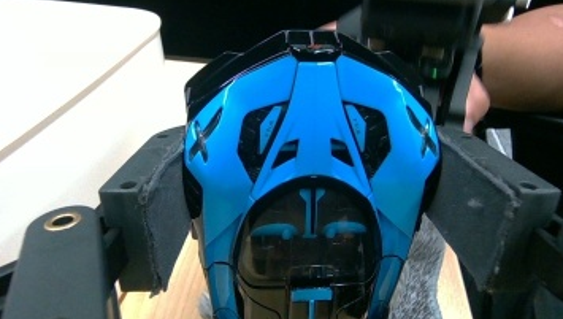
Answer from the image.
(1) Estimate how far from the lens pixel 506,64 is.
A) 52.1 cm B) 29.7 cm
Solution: B)
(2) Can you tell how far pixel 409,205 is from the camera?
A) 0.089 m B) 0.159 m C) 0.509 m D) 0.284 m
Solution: A)
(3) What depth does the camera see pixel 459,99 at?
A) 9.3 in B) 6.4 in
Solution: B)
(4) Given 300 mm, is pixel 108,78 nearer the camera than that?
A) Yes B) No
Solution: A)
